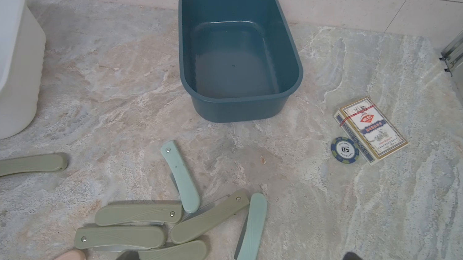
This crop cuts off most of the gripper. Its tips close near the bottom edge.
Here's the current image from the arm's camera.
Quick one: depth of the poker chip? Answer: 304 millimetres
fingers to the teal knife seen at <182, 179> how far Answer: 193 millimetres
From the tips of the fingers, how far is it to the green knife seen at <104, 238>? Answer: 218 millimetres
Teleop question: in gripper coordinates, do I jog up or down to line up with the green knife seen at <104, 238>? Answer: Down
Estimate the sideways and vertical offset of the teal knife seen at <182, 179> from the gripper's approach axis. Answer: Left 76 millimetres, down 77 millimetres
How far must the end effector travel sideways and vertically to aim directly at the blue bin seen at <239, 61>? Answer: Left 1 millimetre, up 41 millimetres
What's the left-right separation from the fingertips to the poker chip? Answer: Right 153 millimetres
